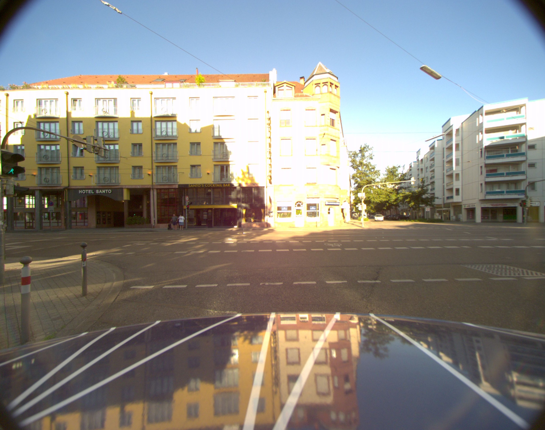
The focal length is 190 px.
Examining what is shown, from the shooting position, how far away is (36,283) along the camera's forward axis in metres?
4.80

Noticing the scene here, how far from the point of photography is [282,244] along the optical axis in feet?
32.8

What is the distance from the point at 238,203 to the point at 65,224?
68.8ft

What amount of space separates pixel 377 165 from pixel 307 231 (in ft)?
145

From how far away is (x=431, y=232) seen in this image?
1545 centimetres

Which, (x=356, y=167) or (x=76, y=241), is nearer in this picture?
(x=76, y=241)

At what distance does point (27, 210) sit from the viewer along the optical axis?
85.3 feet

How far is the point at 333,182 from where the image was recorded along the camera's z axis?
2372cm

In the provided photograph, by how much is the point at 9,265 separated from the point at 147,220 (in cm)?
1777

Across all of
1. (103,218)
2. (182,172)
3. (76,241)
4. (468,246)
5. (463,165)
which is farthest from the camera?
(463,165)

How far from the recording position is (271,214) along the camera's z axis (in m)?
23.0

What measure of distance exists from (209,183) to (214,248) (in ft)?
51.3

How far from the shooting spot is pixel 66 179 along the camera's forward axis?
75.0 ft

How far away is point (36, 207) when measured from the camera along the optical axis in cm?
2590

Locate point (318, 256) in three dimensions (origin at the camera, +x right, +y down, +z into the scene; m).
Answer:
(1.66, 1.48, 7.11)

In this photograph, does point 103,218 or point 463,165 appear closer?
point 103,218

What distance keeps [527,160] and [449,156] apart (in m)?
10.1

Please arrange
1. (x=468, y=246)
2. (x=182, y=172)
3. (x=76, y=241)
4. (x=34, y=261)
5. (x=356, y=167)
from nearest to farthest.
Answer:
(x=34, y=261), (x=468, y=246), (x=76, y=241), (x=182, y=172), (x=356, y=167)

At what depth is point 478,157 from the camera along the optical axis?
102 ft

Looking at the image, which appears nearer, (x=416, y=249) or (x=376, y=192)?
(x=416, y=249)

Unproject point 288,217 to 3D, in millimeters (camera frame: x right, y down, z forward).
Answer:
(1827, 82, 24123)

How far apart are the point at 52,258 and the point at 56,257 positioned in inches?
9.5

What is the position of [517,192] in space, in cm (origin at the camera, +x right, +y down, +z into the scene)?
(3633, -365, 2845)
